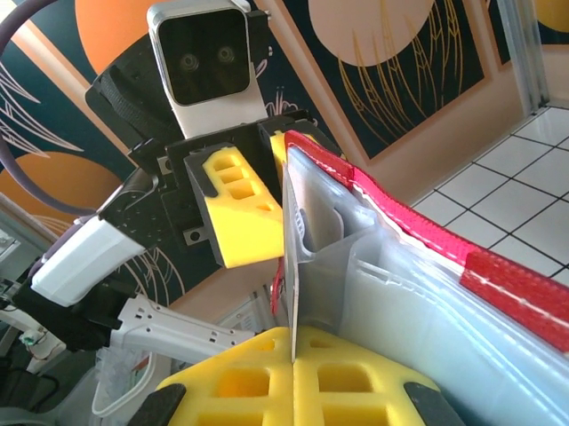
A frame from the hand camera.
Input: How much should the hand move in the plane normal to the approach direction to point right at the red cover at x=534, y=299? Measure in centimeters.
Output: 3.4 cm right, then 3.9 cm up
